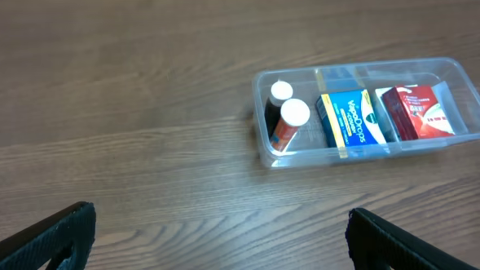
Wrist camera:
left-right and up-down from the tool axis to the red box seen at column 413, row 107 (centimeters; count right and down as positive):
+28.6, +7.6
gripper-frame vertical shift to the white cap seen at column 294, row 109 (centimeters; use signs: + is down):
+5.3
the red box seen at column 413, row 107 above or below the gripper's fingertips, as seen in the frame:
above
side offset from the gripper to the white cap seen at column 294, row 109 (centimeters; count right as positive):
+8.9
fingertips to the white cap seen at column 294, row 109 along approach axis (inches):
8.8
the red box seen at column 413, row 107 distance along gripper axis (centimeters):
28.9
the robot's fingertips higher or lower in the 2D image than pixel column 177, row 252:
higher
